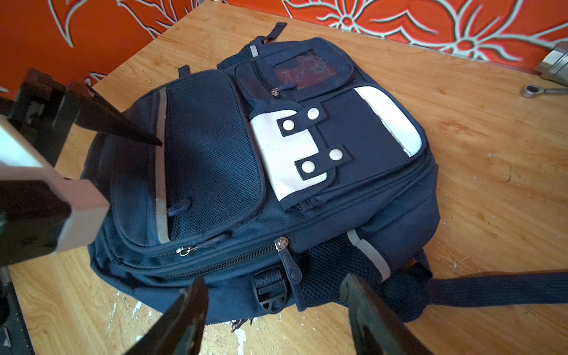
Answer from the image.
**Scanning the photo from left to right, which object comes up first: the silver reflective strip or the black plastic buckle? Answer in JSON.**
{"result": "the silver reflective strip"}

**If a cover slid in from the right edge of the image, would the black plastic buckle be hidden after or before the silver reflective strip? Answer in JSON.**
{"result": "before"}

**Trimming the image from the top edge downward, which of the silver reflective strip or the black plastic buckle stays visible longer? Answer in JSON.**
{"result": "the black plastic buckle"}

